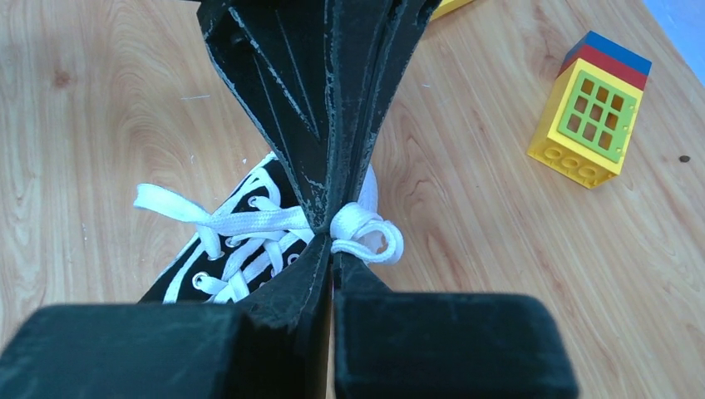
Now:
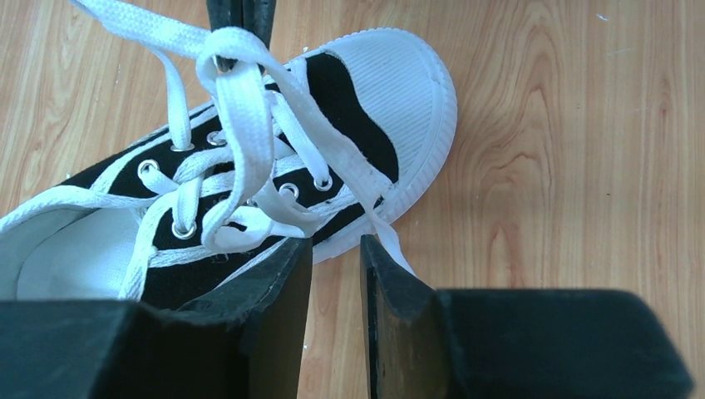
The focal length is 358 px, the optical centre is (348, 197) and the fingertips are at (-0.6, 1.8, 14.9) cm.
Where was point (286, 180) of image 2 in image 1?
[290, 252]
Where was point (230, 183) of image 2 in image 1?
[261, 266]
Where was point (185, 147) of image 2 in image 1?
[219, 255]
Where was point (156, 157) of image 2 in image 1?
[204, 268]
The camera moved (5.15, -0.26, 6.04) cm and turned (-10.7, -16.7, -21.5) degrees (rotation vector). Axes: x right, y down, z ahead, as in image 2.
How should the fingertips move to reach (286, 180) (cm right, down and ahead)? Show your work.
In image 1: (290, 252)
Lens distortion: small
Corrected for the turn = (290, 252) rotated by (10.7, 16.7, 21.5) degrees = (390, 180)
Disparity in x = 390 − 286 = 104 px
Pixels from centre = 390 − 348 = 42 px
Depth = (focal length × move right − pixels from centre × move ahead) ÷ disparity = (358 × 5.15 − 42 × 6.04) ÷ 104 = (1843.7 − 253.68) ÷ 104 = 1590.02 ÷ 104 = 15.3 cm
Right of the camera = (x − centre x) × depth ÷ focal length = (286 − 348) × 15.3 ÷ 358 = -2.6 cm
Down from the camera = (y − centre y) × depth ÷ focal length = (180 − 197) × 15.3 ÷ 358 = -0.7 cm
From the fingertips = (right, down, depth) − fingertips = (-2.6, -0.7, 15.3) − (-0.6, 1.8, 14.9) = (-2.0, -2.5, 0.4) cm
Would the fingertips close on that exact spot? no
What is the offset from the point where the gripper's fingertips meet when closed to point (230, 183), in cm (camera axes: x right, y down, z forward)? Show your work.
In image 1: (261, 266)
Lens distortion: small
Corrected for the turn = (261, 266) rotated by (10.7, 16.7, 21.5) degrees = (359, 182)
Disparity in x = 359 − 230 = 129 px
Pixels from centre = 359 − 348 = 11 px
Depth = (focal length × move right − pixels from centre × move ahead) ÷ disparity = (358 × 5.15 − 11 × 6.04) ÷ 129 = (1843.7 − 66.44) ÷ 129 = 1777.26 ÷ 129 = 13.8 cm
Right of the camera = (x − centre x) × depth ÷ focal length = (230 − 348) × 13.8 ÷ 358 = -4.5 cm
Down from the camera = (y − centre y) × depth ÷ focal length = (183 − 197) × 13.8 ÷ 358 = -0.5 cm
From the fingertips = (right, down, depth) − fingertips = (-4.5, -0.5, 13.8) − (-0.6, 1.8, 14.9) = (-3.9, -2.3, -1.1) cm
Would the fingertips close on that exact spot? no
